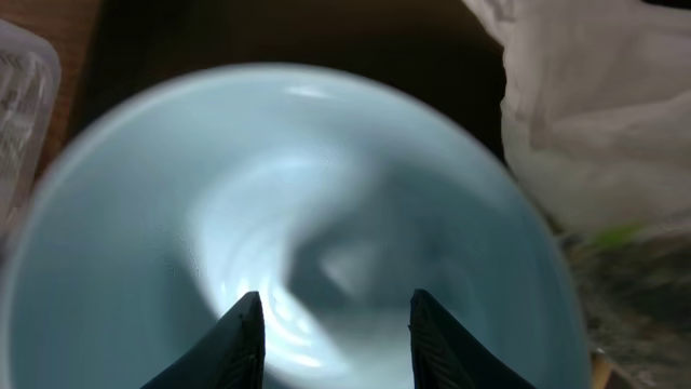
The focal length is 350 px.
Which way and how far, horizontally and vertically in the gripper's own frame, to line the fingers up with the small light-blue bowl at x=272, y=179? 1.0 in left, 0.8 in up
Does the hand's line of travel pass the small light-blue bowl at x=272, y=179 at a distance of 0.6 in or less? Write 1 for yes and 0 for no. 0
